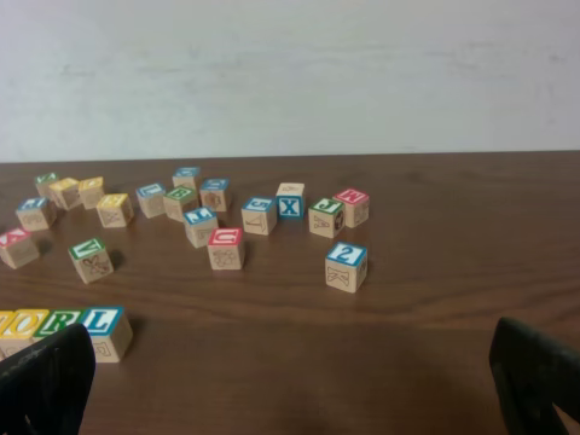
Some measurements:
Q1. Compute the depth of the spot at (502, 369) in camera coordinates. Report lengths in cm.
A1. 8.9

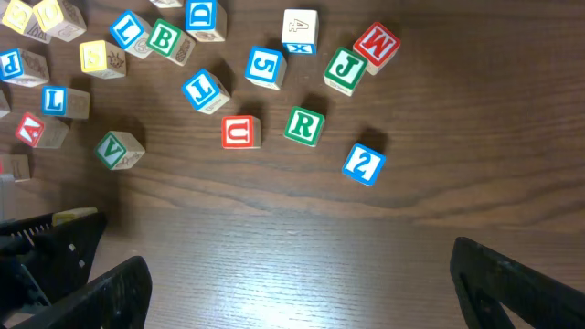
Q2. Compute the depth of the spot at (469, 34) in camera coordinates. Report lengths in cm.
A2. 27.4

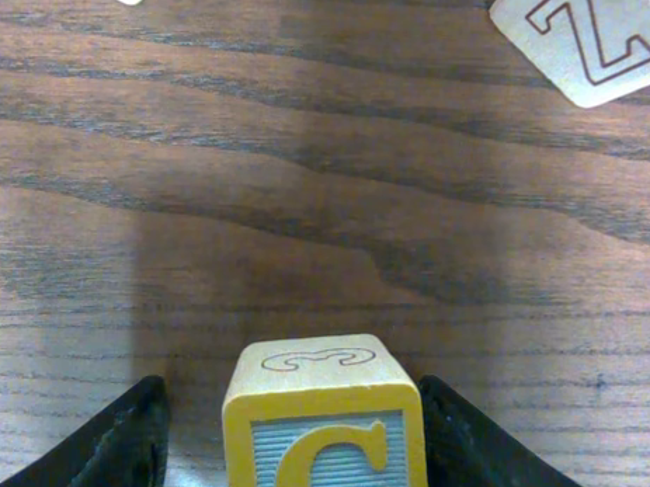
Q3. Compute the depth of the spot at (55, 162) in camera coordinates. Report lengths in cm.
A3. 9.1

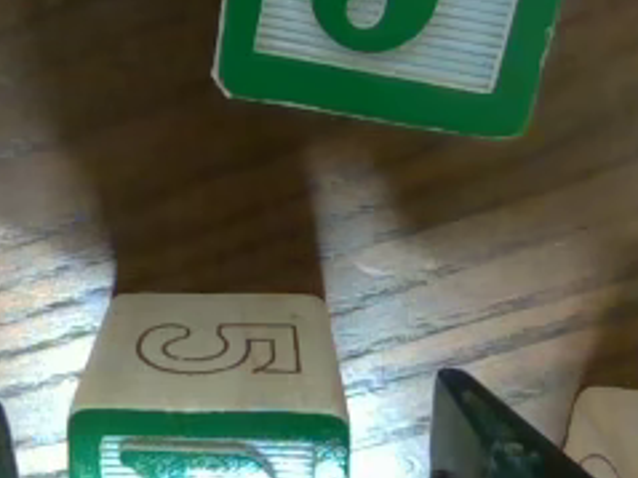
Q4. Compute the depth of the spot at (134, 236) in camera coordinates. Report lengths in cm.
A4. 11.8

